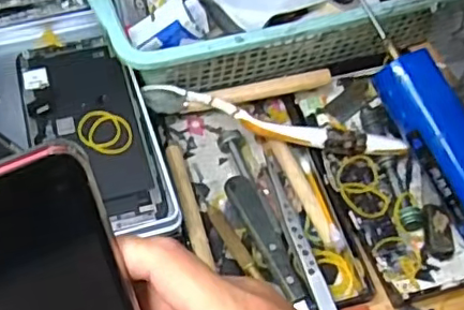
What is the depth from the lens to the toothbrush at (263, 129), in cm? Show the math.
Opposite edges: (142, 93), (401, 154)
Physical size across the line of sight ~ 18.0 cm
Size in pixels = sqrt((401 - 142)**2 + (154 - 93)**2) = 266 px
Focal length ~ 630 px
Distance = focal length * physical size / size in pixels = 630 * 18.0 / 266 = 42.6 cm
